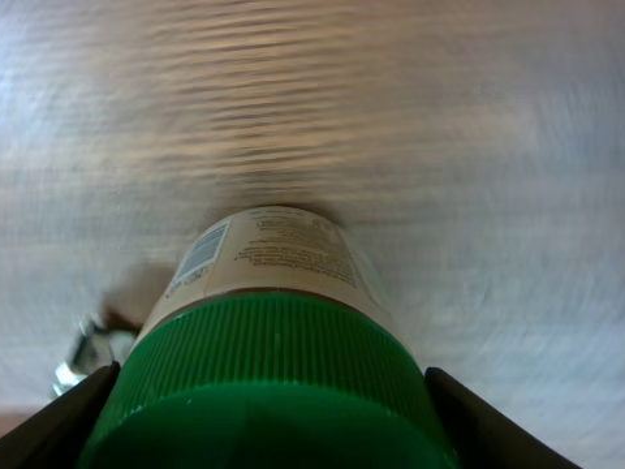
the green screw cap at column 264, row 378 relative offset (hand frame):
0 cm to the left, then 3 cm up, then 3 cm back
